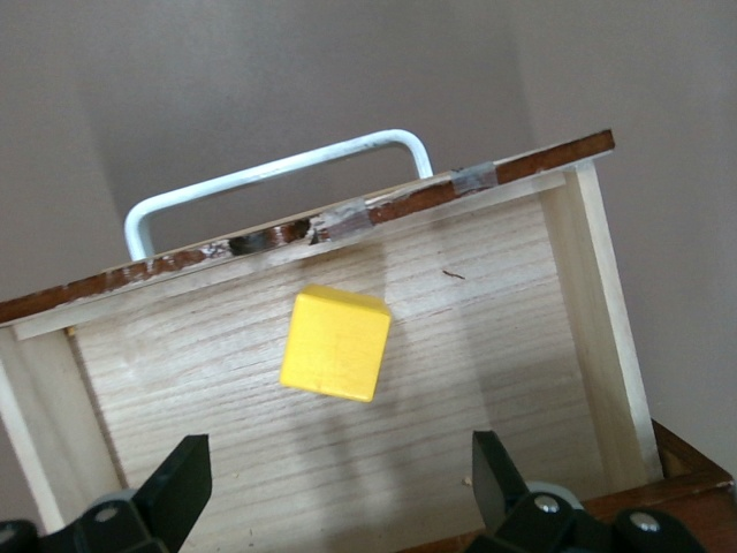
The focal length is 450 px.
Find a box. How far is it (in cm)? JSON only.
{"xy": [489, 262], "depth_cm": 27.7}
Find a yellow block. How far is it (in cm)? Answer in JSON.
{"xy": [339, 328], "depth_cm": 22.9}
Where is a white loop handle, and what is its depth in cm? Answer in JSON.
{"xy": [136, 221], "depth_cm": 23.2}
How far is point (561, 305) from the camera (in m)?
0.282
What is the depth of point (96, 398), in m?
0.274
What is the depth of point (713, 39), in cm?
36.9
